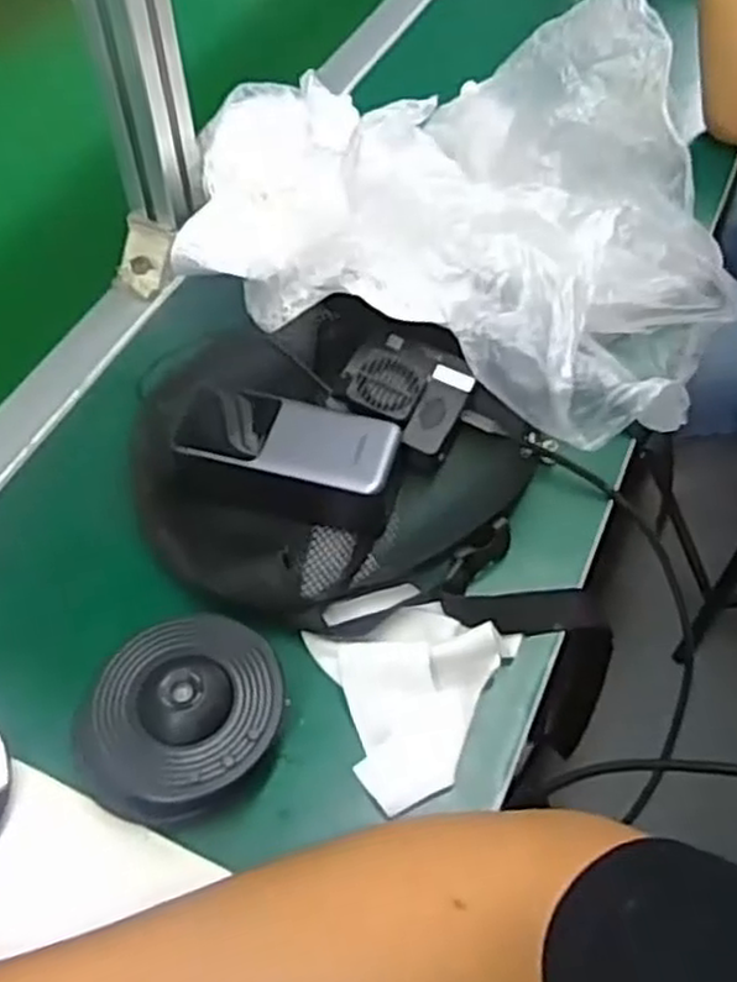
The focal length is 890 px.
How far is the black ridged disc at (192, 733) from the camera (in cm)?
44.4
